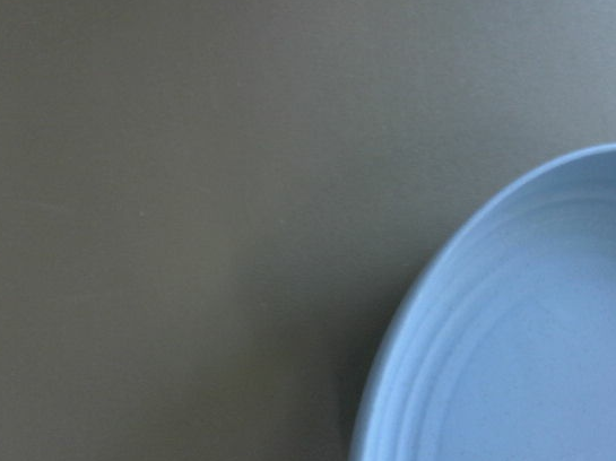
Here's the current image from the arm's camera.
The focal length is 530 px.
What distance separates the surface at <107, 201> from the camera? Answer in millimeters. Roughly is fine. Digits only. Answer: 163
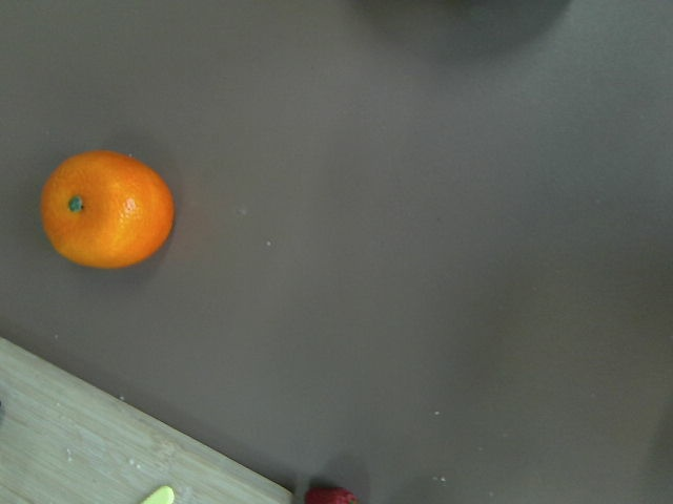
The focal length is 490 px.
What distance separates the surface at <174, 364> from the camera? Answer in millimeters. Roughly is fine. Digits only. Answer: 329
